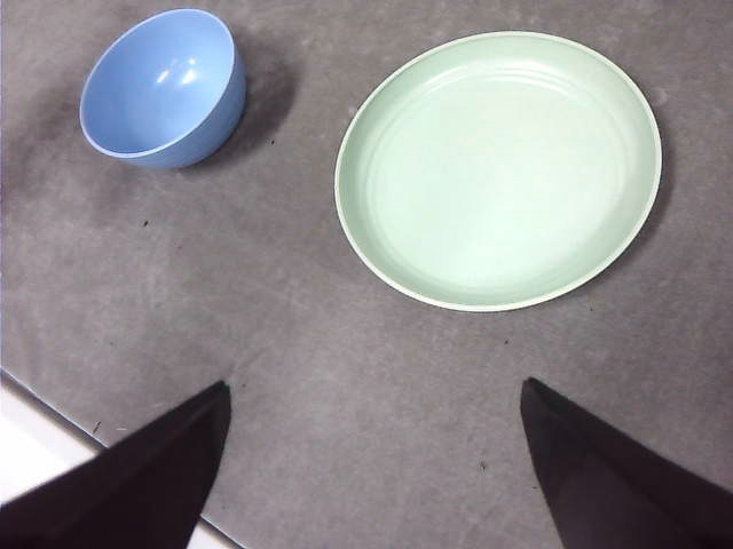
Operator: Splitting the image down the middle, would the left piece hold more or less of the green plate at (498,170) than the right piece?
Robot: Less
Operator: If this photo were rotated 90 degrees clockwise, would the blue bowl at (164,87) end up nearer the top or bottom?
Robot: Top
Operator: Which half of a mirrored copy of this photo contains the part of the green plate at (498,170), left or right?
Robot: Left
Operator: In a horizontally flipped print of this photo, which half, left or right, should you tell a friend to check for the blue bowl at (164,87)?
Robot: Right
